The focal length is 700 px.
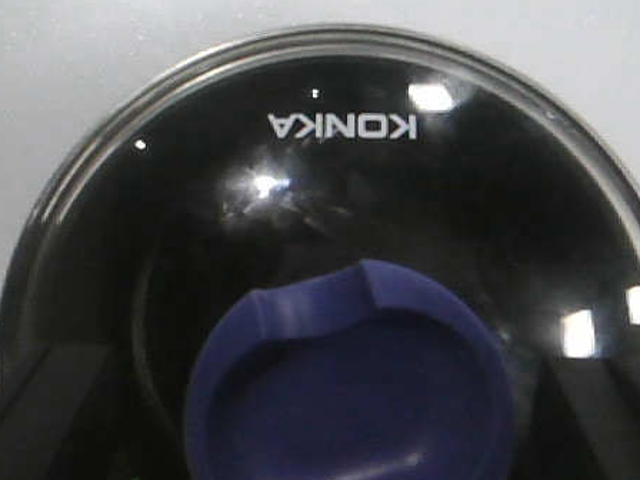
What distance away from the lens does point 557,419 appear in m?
0.100

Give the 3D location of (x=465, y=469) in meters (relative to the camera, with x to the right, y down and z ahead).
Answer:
(0.026, 0.042, 0.128)

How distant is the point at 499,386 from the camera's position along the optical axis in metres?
0.128

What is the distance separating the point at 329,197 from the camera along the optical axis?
0.169 meters

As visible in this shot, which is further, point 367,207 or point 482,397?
point 367,207

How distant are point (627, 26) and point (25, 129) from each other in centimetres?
22.9

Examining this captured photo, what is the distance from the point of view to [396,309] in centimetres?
12.6

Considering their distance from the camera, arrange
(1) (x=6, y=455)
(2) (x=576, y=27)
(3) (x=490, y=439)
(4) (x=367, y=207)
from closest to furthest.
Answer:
(1) (x=6, y=455), (3) (x=490, y=439), (4) (x=367, y=207), (2) (x=576, y=27)

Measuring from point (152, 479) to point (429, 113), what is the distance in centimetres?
11.4

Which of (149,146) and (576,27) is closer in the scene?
(149,146)

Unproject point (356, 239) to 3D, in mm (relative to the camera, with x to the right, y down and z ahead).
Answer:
(9, 0, 168)

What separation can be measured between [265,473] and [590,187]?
10.5 cm

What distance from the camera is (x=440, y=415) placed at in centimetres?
12.8

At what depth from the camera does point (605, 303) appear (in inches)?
6.78

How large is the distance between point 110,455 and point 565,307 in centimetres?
11.3

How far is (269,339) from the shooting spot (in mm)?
127

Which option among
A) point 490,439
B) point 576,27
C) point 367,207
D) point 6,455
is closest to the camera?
point 6,455

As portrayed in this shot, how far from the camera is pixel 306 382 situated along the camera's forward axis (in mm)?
131

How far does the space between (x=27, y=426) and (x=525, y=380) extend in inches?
4.67

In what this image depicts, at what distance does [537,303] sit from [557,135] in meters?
0.042

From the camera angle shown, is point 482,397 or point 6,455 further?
point 482,397

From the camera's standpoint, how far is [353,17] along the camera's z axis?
0.262 metres

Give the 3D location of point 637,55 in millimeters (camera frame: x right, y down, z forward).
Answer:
(118, -69, 262)
